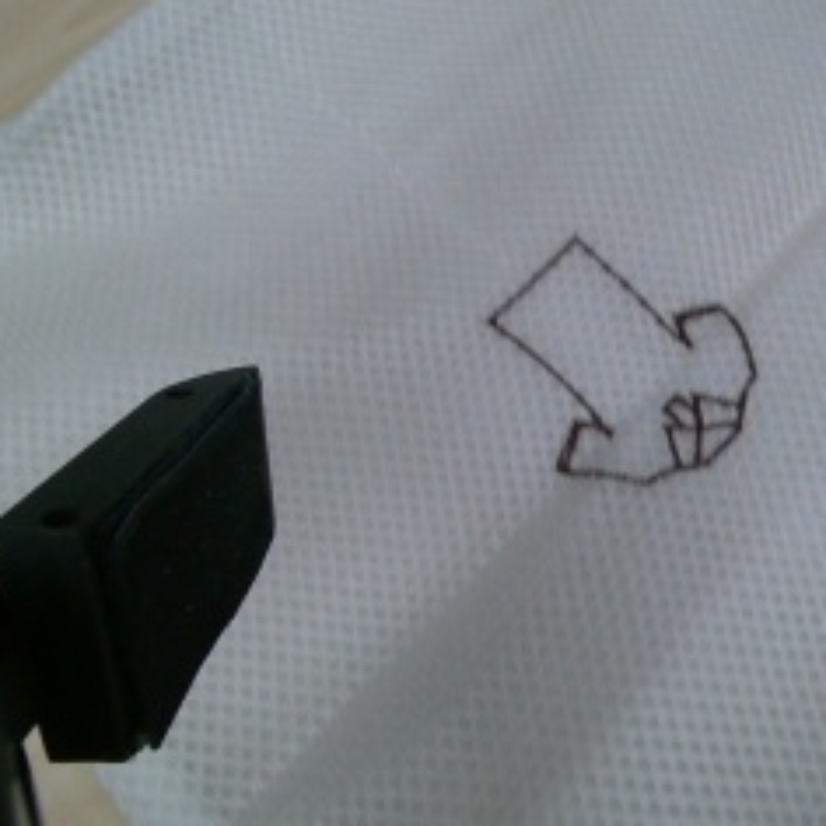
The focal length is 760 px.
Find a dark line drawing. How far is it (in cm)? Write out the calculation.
Position in the image: (575, 285)
Edge pixels: (574, 240), (684, 471)
Apparent size = √((684 - 574)² + (471 - 240)²) = 256 px
True size ≈ 7.1 cm
Depth = focal length × true size / apparent size = 760 × 7.1 / 256 = 21.1 cm
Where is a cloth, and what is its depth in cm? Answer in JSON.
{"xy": [586, 232], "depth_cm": 21.4}
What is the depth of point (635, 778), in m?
0.172
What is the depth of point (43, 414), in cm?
19.4
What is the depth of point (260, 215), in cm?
21.3
